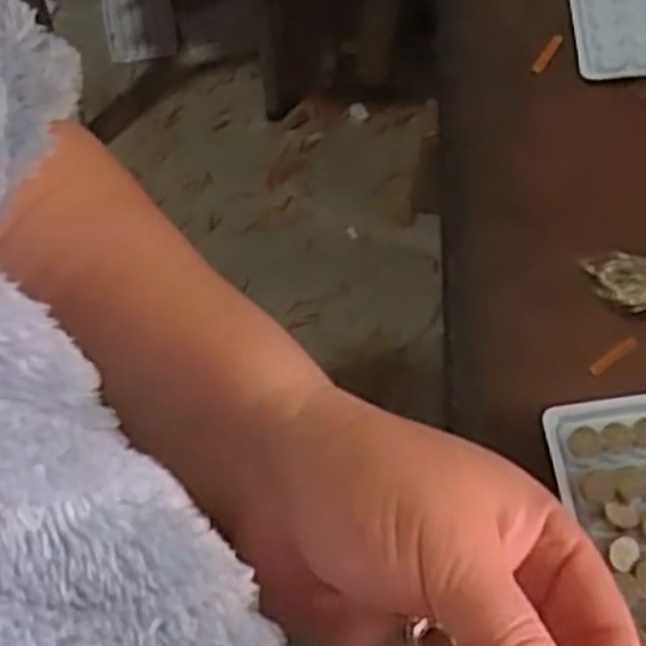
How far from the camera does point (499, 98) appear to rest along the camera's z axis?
0.380 m

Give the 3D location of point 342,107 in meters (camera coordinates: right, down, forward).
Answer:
(0.027, -0.307, 1.267)

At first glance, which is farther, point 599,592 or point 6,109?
point 6,109

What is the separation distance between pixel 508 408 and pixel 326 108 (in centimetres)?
99.9

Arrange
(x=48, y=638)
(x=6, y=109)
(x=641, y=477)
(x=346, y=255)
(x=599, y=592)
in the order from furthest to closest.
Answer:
1. (x=346, y=255)
2. (x=641, y=477)
3. (x=6, y=109)
4. (x=599, y=592)
5. (x=48, y=638)

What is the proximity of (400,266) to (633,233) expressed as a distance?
2.650 feet

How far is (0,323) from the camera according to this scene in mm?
224

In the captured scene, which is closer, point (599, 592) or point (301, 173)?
point (599, 592)

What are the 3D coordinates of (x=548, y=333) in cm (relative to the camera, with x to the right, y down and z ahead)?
(8.8, 0.4, 34.9)

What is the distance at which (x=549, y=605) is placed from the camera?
23.9 cm

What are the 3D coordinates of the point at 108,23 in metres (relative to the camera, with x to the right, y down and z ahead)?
(-0.307, -0.429, 1.279)

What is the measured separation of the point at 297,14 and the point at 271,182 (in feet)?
0.938

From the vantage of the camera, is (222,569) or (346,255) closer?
(222,569)

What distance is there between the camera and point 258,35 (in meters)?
1.313

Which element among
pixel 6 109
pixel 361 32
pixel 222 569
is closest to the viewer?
pixel 222 569

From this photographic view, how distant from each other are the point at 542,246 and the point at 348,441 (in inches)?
6.07

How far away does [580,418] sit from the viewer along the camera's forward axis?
325 millimetres

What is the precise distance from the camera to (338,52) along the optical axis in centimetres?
131.6

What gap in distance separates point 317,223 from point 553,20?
0.797m

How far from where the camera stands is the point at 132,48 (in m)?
1.262

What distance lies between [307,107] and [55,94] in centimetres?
95.6

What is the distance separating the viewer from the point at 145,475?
0.218 meters

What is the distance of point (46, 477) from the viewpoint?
18.7 cm
